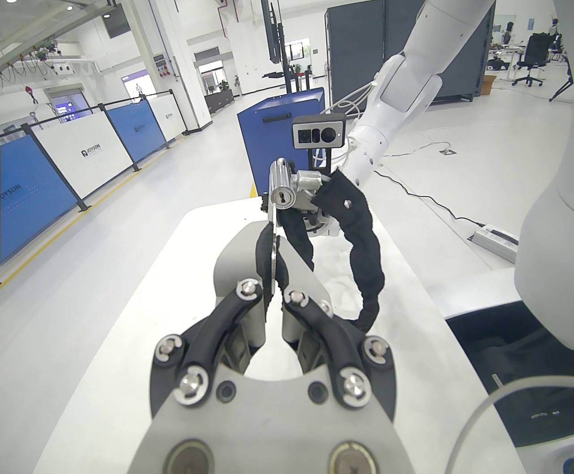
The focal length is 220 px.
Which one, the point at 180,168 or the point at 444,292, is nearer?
the point at 444,292

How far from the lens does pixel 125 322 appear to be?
428 millimetres

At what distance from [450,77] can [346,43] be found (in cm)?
176.7

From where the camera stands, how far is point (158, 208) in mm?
2458

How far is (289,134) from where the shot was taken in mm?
1066

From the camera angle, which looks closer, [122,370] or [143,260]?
[122,370]

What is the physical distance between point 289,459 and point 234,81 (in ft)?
25.146

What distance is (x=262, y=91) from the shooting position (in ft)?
19.684

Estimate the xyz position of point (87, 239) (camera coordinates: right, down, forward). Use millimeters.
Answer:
(-2008, -11, 2217)

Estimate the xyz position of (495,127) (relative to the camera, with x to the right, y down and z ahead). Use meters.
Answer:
(2.651, -1.363, 2.346)

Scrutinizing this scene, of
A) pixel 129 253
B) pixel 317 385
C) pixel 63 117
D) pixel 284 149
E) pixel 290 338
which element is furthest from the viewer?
pixel 63 117

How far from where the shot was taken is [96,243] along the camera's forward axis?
2101mm

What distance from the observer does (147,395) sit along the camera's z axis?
1.005 ft

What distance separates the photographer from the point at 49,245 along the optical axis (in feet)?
7.446

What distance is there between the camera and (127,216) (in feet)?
8.118

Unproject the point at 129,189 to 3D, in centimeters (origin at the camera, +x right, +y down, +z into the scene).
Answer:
(-225.0, -79.7, 326.2)

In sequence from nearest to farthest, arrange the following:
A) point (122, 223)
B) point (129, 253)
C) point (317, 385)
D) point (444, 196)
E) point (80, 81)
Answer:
point (317, 385), point (444, 196), point (129, 253), point (122, 223), point (80, 81)

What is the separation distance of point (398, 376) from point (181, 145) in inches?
229.53

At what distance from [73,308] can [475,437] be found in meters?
2.071

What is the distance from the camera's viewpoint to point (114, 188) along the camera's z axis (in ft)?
11.378

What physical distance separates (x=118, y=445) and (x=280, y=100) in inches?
56.47

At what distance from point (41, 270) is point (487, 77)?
265.77 inches

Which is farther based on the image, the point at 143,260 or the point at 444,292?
the point at 143,260
